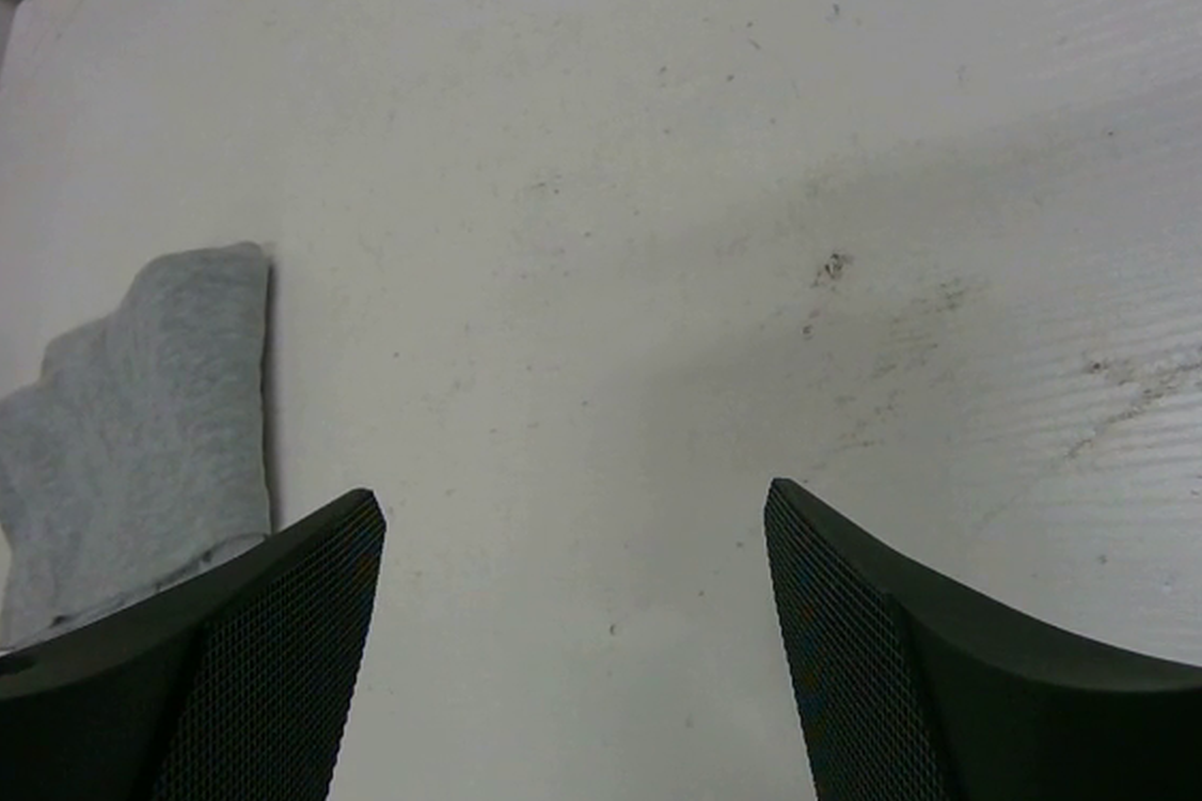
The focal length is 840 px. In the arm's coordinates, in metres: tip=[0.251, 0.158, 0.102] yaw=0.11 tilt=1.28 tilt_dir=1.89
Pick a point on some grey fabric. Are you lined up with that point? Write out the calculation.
Grey fabric: pixel (122, 462)
Going straight down, the gripper lands at: (779, 558)
Gap right in the picture ≈ -0.295 m
Gap up in the picture ≈ 0.068 m
Picture right, in the arm's axes = (cos(yaw), sin(yaw)) = (cos(0.11), sin(0.11)) = (0.994, 0.110)
Picture up, in the arm's axes = (-sin(yaw), cos(yaw)) = (-0.110, 0.994)
Move = gap right · picture right + gap up · picture up = -0.295 · (0.994, 0.110) + 0.068 · (-0.110, 0.994) = (-0.301, 0.035) m
Target = tip + move = (0.251, 0.158) + (-0.301, 0.035) = (-0.050, 0.193) m
Distance to move = √((-0.301)² + 0.035²) = 0.303 m
Lined up (within 0.02 m)? 0.303 ≥ 0.02, so no
